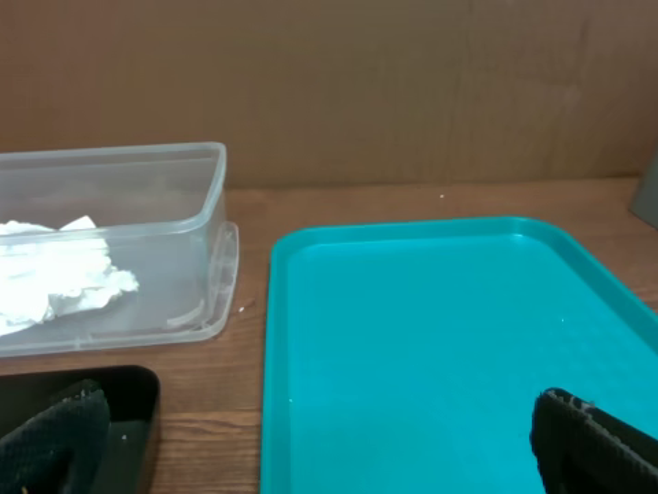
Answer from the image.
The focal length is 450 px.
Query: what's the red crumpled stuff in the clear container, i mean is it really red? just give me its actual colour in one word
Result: white
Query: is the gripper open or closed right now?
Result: it's open
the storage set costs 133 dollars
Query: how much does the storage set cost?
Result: 133 dollars
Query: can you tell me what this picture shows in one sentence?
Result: a robot's dark gripper fingers are over a wooden surface with a teal tray, a clear plastic container holding crumpled white material, and a black container at the lower left.
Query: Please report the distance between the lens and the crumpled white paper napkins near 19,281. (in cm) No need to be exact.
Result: 33cm
